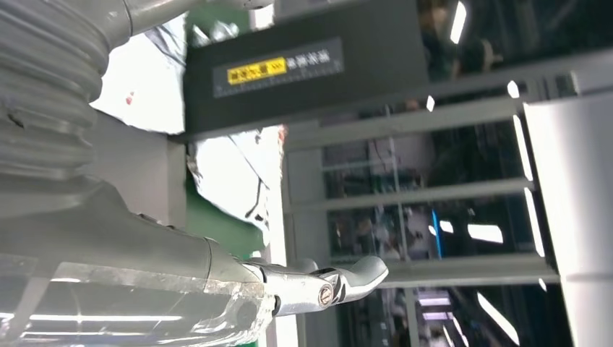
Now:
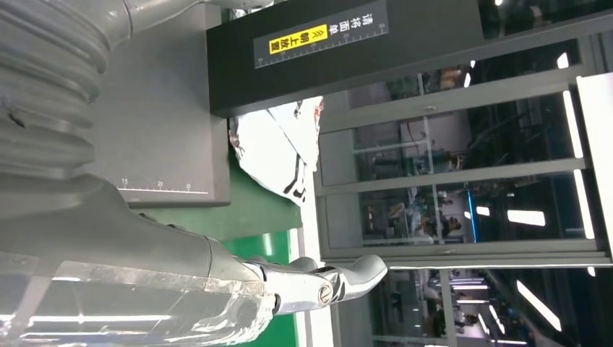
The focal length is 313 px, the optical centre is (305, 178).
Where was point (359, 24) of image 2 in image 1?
[315, 60]
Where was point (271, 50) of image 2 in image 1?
[230, 80]
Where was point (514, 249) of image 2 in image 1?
[474, 265]
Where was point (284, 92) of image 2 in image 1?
[243, 121]
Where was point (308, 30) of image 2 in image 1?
[267, 62]
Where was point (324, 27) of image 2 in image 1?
[282, 60]
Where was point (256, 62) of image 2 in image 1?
[216, 91]
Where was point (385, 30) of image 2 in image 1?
[341, 68]
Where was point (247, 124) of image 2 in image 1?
[206, 150]
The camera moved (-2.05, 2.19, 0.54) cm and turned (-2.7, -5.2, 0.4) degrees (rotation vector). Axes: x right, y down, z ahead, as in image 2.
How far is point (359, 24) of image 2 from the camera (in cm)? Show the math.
Same point in image 1: (315, 60)
Lens distortion: small
Without the rotation = (315, 60) rotated by (2.7, 5.2, -0.4) degrees = (343, 42)
Parallax in y = 42 − 24 = 18 px
Pixels from centre = 42 − 178 = -136 px
Depth = (focal length × move down − pixels from centre × move ahead) / parallax = (313 × 2.19 − (-136) × 0.54) / 18 = (685.47 − (-73.44)) / 18 = 758.91 / 18 = 42.2 cm
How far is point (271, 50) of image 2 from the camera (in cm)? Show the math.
Same point in image 1: (230, 80)
Lens distortion: small
Without the rotation = (230, 80) rotated by (2.7, 5.2, -0.4) degrees = (258, 66)
Parallax in y = 66 − 50 = 16 px
Pixels from centre = 66 − 178 = -112 px
Depth = (focal length × move down − pixels from centre × move ahead) / parallax = (313 × 2.19 − (-112) × 0.54) / 16 = (685.47 − (-60.48)) / 16 = 745.95 / 16 = 46.6 cm
